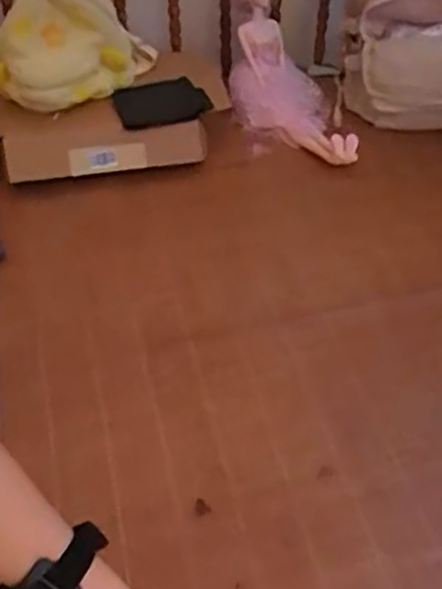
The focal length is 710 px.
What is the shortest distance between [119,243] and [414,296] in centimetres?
52.9

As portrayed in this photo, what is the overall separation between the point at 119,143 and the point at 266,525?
766 mm

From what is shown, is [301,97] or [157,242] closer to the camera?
[157,242]

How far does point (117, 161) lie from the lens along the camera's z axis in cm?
130.8

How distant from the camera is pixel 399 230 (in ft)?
4.108

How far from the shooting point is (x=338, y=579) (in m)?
0.826

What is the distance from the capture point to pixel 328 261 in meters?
1.209

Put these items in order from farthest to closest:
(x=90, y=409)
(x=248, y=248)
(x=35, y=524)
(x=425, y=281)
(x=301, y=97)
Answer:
(x=301, y=97)
(x=248, y=248)
(x=425, y=281)
(x=90, y=409)
(x=35, y=524)

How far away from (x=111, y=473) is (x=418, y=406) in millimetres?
437

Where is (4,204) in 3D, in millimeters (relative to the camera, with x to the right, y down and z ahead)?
(-396, -164, 1302)

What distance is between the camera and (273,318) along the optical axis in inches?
44.57

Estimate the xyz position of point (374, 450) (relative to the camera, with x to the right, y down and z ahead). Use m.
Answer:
(0.216, 0.220, 0.992)

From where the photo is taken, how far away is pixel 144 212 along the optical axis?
132.6cm

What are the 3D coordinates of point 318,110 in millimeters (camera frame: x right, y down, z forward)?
(204, -386, 1479)

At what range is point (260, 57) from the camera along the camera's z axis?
141.1 cm

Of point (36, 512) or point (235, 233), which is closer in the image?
point (36, 512)

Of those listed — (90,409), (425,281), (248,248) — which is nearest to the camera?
(90,409)

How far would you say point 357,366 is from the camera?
103.8cm

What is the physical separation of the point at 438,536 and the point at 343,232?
0.586 metres

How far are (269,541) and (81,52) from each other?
89.4cm

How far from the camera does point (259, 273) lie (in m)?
1.227

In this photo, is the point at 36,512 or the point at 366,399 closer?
the point at 36,512

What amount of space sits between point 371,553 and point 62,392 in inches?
18.70
